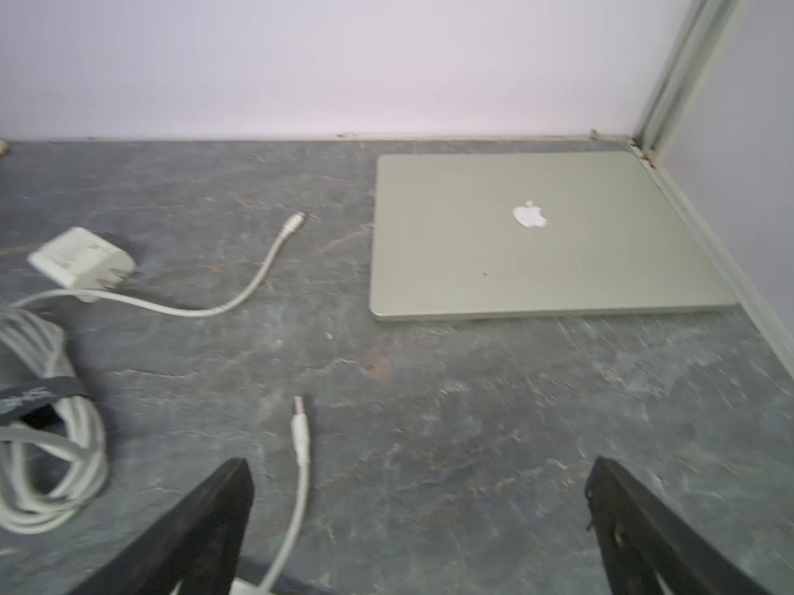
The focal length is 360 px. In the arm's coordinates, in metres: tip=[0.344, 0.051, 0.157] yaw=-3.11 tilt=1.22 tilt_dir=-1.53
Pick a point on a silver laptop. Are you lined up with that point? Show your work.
Silver laptop: at (505, 233)
Where the gripper would land if lowered vertically: (419, 570)
Gap right in the image: about 0.084 m
Gap up in the image: about 0.240 m
Image right, in the arm's axes = (cos(yaw), sin(yaw)) = (cos(-3.11), sin(-3.11)) = (-1.000, -0.032)
Image up, in the arm's axes = (-sin(yaw), cos(yaw)) = (0.032, -1.000)
Move = gap right * image right + gap up * image up = 0.084 * (-1.000, -0.032) + 0.240 * (0.032, -1.000) = (-0.076, -0.243) m
Target = tip + move = (0.344, 0.051) + (-0.076, -0.243) = (0.268, -0.192) m
Distance to move = sqrt((-0.076)^2 + (-0.243)^2) = 0.255 m
Lined up (within 0.02 m)? 0.255 >= 0.02, so no
